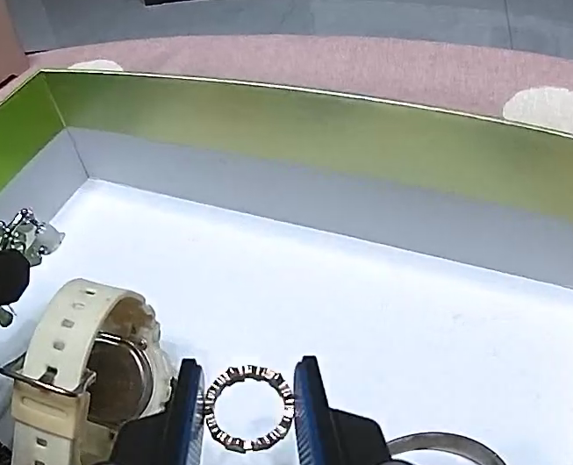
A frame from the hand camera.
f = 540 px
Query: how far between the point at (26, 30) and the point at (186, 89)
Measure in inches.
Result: 72.9 inches
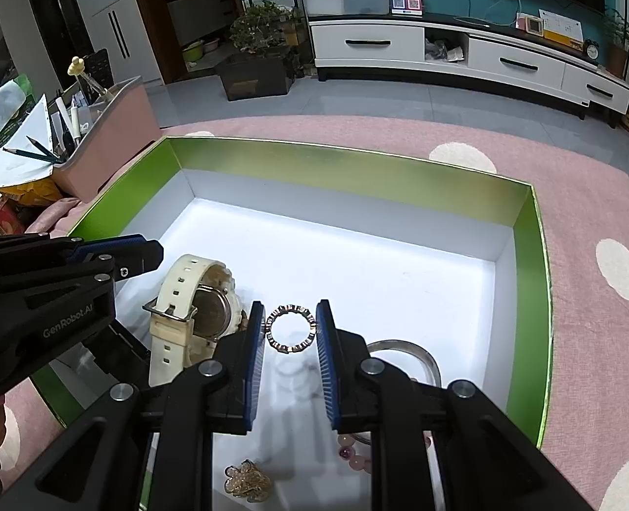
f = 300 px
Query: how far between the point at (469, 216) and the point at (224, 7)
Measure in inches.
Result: 150.9 inches
